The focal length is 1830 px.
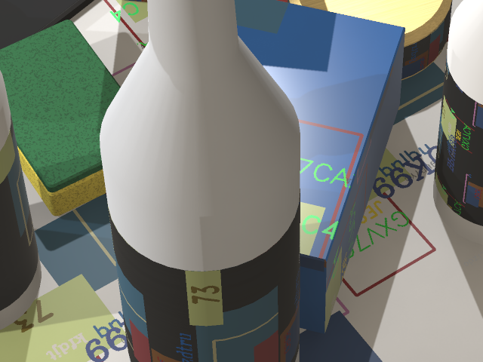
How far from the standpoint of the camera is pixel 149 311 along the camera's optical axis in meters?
0.736

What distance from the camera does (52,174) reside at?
88.2cm

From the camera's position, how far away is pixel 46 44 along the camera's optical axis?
36.68 inches

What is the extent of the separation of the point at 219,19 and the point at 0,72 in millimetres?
177

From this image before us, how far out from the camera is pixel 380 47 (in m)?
0.879

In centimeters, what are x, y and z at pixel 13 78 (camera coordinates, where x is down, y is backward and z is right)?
(-5.2, -91.9, -11.5)

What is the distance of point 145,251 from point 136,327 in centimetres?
6.7

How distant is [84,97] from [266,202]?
0.253 metres

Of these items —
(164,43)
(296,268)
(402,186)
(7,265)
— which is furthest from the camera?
(402,186)

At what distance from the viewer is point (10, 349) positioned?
33.65 inches

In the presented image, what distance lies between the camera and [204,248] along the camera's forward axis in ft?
2.250

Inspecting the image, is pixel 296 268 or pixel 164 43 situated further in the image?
pixel 296 268

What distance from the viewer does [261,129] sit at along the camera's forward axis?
26.14 inches

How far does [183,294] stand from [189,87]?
0.342 feet

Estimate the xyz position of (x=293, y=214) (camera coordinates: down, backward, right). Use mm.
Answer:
(13, -710, 20)

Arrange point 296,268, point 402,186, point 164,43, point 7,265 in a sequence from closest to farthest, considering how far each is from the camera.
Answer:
1. point 164,43
2. point 296,268
3. point 7,265
4. point 402,186

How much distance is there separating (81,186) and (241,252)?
0.213 m

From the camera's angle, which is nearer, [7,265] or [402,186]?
[7,265]

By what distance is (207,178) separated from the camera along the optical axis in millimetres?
661

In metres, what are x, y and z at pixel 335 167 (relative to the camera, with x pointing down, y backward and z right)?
(-0.006, -0.837, 0.043)

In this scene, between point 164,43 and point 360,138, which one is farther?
point 360,138

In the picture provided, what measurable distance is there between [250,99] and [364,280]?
0.237 meters

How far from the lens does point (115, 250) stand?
2.414 ft
